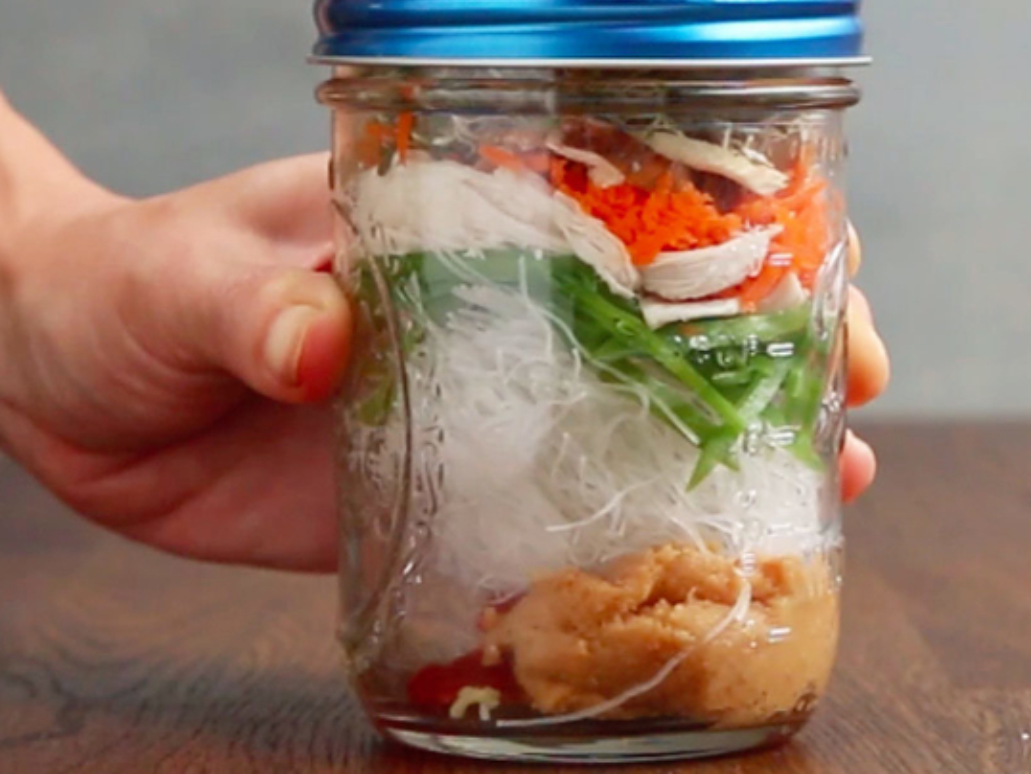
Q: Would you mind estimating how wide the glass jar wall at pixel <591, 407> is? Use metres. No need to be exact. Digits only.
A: 0.08
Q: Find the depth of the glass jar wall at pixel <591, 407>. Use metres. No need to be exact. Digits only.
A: 0.49
